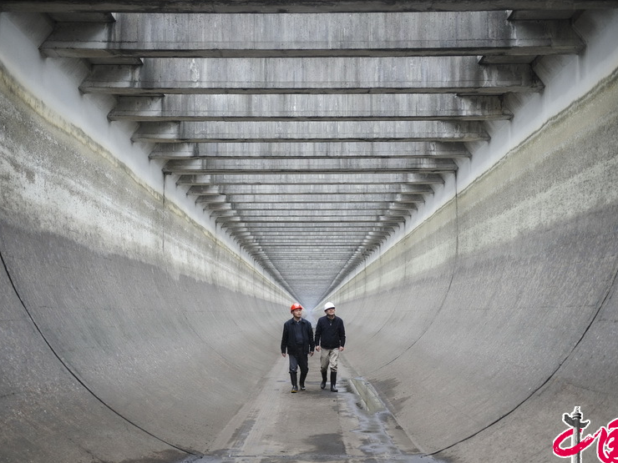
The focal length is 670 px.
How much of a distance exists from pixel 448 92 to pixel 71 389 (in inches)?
289

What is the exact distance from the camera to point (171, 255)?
18480 millimetres

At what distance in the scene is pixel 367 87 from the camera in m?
10.9

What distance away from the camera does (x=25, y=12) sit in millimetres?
8499

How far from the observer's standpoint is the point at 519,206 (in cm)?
1242

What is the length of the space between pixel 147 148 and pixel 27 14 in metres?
6.97

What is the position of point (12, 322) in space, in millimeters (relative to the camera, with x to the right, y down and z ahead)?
(-3396, 1041, 7657)

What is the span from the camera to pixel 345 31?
928cm

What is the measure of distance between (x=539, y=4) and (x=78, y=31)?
244 inches

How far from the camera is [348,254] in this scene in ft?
151

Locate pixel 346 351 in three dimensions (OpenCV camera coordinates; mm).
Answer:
(1503, 4762, 26616)

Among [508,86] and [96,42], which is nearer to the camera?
[96,42]

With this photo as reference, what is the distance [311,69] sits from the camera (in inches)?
438

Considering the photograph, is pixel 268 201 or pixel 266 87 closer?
pixel 266 87

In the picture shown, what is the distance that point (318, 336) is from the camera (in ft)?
46.2

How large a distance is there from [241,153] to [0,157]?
8.03 meters

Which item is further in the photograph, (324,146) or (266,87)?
(324,146)

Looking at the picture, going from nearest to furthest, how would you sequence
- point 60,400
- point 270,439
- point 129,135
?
1. point 60,400
2. point 270,439
3. point 129,135

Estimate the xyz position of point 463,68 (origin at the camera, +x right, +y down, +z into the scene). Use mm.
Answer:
(2568, -2699, 11185)

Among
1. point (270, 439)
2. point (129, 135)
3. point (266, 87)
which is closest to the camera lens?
point (270, 439)

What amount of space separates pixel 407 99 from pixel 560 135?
3.22 m

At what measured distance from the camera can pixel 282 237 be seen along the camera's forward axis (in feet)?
115

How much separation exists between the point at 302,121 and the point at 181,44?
4.16 m
